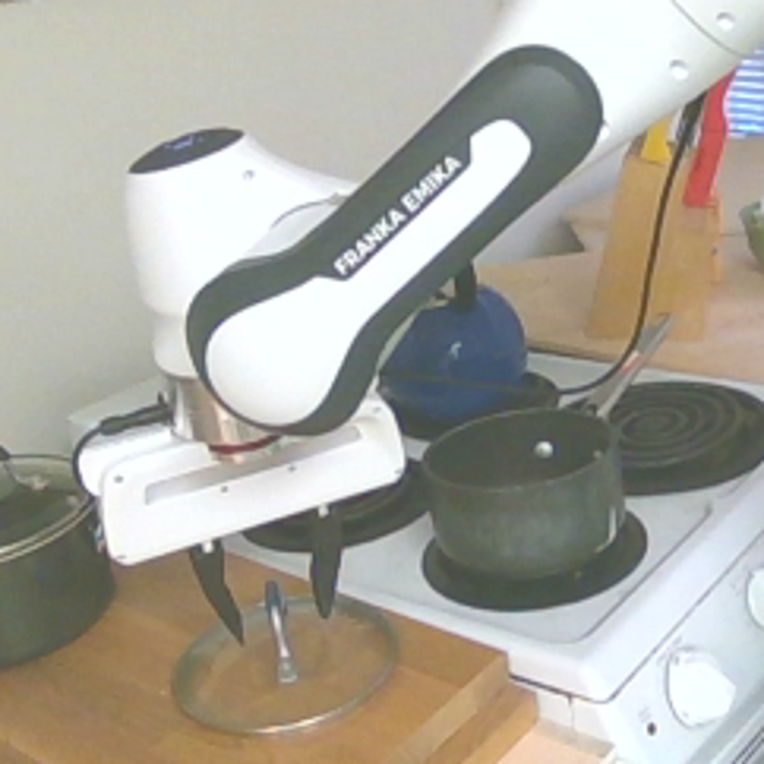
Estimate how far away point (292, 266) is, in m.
0.616
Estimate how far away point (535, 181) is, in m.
0.585
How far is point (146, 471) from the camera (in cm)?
77.7
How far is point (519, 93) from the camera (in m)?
0.570
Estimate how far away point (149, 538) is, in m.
0.796
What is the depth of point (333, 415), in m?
0.648
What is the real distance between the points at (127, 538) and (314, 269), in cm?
27.5
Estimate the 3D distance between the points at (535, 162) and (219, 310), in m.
0.176
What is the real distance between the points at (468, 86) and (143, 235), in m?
0.236
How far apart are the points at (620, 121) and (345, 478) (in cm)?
34.9
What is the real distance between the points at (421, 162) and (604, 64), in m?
0.095
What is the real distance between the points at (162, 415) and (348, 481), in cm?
13.1
